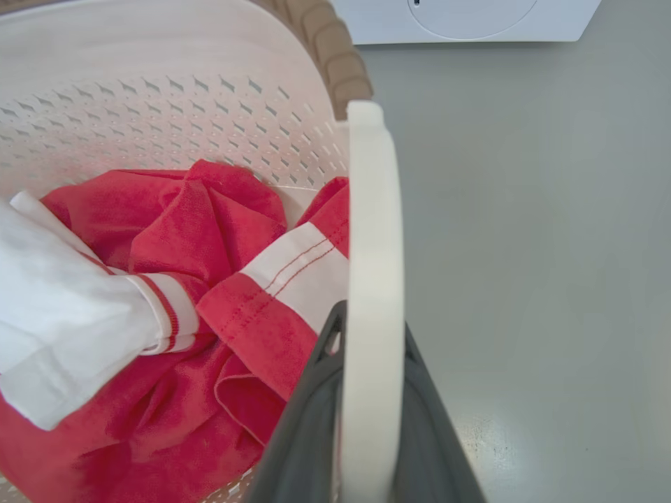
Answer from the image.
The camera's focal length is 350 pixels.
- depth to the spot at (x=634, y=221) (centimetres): 18.6
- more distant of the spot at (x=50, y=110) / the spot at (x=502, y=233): spot at (x=502, y=233)
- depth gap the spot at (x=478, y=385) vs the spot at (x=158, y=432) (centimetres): 5.5
